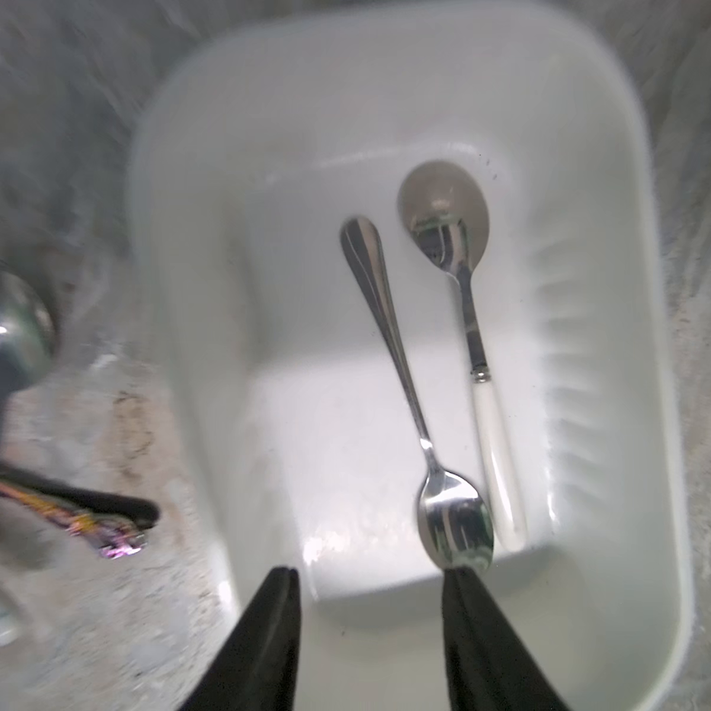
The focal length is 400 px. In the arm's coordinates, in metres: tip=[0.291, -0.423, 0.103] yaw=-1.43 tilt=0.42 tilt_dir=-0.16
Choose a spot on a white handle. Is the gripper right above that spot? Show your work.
White handle: pixel (492, 443)
Spot straight below the gripper: (345, 460)
Gap right in the image ≈ 0.072 m
Gap up in the image ≈ 0.006 m
Image right, in the arm's axes = (cos(yaw), sin(yaw)) = (cos(-1.43), sin(-1.43)) = (0.140, -0.990)
Image up, in the arm's axes = (-sin(yaw), cos(yaw)) = (0.990, 0.140)
Move = gap right × image right + gap up × image up = 0.072 × (0.140, -0.990) + 0.006 × (0.990, 0.140) = (0.016, -0.070) m
Goal = tip + move = (0.291, -0.423) + (0.016, -0.070) = (0.307, -0.493) m
Distance to move = √(0.016² + (-0.070)²) = 0.072 m
Lined up (within 0.02 m)? 0.072 ≥ 0.02, so no
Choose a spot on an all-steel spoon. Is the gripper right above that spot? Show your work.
All-steel spoon: pixel (397, 369)
Spot straight below the gripper: (345, 460)
Gap right in the image ≈ 0.026 m
Gap up in the image ≈ 0.040 m
Image right, in the arm's axes = (cos(yaw), sin(yaw)) = (cos(-1.43), sin(-1.43)) = (0.140, -0.990)
Image up, in the arm's axes = (-sin(yaw), cos(yaw)) = (0.990, 0.140)
Move = gap right × image right + gap up × image up = 0.026 × (0.140, -0.990) + 0.040 × (0.990, 0.140) = (0.043, -0.020) m
Goal = tip + move = (0.291, -0.423) + (0.043, -0.020) = (0.334, -0.443) m
Distance to move = √(0.043² + (-0.020)²) = 0.047 m
Lined up (within 0.02 m)? 0.047 ≥ 0.02, so no
